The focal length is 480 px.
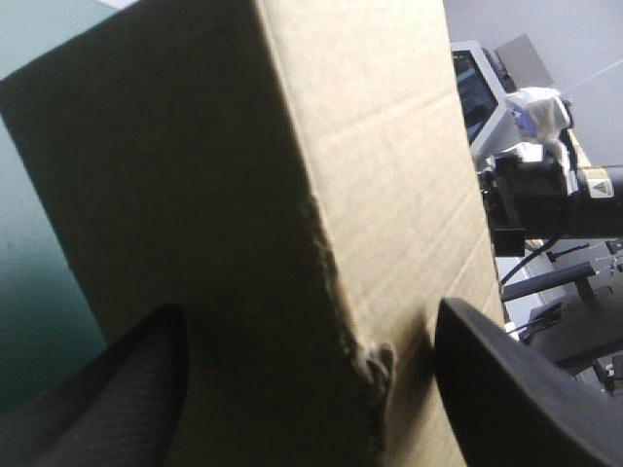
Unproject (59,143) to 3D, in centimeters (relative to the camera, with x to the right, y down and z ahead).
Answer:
(-6.0, -1.6, 11.9)

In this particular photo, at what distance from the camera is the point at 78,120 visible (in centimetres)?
11.3

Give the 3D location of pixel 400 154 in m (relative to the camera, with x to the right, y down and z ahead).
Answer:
(0.024, -0.015, 0.127)

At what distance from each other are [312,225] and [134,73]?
50mm

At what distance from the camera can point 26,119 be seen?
12.1 centimetres

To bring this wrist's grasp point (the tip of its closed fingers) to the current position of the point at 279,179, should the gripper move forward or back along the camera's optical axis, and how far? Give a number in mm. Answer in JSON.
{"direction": "back", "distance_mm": 27}

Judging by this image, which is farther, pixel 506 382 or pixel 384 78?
pixel 384 78

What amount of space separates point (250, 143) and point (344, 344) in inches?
1.76

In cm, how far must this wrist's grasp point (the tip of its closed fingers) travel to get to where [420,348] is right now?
2.7

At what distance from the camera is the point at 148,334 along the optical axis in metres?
0.10

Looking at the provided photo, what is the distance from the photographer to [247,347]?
0.11m

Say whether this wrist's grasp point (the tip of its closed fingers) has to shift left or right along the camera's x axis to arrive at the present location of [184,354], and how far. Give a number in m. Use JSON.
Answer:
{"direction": "left", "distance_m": 0.031}

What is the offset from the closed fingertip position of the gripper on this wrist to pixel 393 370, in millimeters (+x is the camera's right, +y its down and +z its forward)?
(17, 4, -14)

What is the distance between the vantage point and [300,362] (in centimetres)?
10.4

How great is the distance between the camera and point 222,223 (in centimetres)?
10.3

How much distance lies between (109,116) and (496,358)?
0.09 metres

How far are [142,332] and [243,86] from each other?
2.12 inches

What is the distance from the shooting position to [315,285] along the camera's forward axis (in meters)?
0.10

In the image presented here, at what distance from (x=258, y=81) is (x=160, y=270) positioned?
5.5 centimetres

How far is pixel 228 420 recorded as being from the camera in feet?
0.40

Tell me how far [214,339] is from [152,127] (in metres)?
0.05

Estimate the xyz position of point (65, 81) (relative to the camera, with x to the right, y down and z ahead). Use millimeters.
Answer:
(-55, -29, 111)

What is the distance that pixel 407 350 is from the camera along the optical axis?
0.378ft

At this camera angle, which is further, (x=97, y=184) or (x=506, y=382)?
(x=97, y=184)
